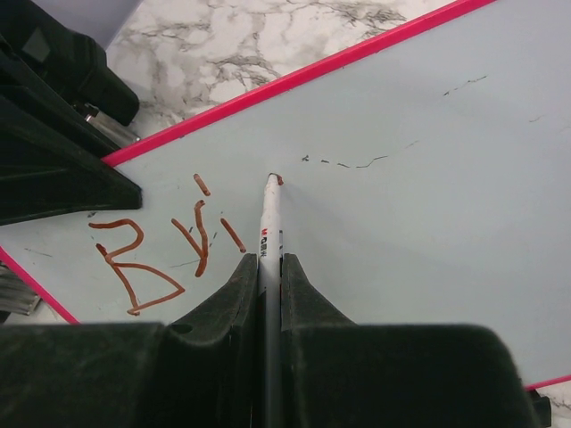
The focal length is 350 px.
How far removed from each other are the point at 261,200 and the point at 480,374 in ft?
0.531

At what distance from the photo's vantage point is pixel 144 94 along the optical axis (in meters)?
0.529

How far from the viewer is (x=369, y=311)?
0.761ft

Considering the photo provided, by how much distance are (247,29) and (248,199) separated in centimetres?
41.3

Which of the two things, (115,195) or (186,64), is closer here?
(115,195)

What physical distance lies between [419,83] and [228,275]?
0.483 feet

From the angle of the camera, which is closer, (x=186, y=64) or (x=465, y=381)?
(x=465, y=381)

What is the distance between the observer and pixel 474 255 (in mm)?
214

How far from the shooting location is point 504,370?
33 millimetres

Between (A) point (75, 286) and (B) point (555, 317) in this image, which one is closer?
(A) point (75, 286)

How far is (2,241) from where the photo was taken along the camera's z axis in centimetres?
19.4

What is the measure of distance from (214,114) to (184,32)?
0.464m

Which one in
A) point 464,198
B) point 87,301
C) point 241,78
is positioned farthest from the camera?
point 241,78

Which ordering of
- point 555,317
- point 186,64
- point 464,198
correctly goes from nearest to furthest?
point 464,198
point 555,317
point 186,64

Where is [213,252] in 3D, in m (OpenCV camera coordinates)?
(-0.043, 0.022, 0.205)

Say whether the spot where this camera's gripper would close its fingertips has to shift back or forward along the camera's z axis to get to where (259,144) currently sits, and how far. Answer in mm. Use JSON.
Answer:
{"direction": "forward", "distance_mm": 24}

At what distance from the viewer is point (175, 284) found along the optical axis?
0.216 metres

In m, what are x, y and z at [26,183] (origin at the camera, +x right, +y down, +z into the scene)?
(-0.120, -0.015, 0.158)

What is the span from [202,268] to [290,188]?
75 millimetres

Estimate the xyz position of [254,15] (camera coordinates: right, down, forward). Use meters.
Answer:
(-0.049, -0.294, 0.509)

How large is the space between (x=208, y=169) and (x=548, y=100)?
6.57 inches

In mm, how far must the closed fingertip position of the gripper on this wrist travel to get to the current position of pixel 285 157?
57

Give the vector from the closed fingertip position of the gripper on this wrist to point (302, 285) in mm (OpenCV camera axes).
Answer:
(11, 1, -45)

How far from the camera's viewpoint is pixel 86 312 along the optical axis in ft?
0.733

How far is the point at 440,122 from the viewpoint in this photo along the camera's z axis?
6.62 inches

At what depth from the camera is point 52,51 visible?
381 mm

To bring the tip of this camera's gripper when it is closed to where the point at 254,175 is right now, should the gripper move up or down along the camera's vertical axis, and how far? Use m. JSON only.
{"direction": "up", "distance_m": 0.041}
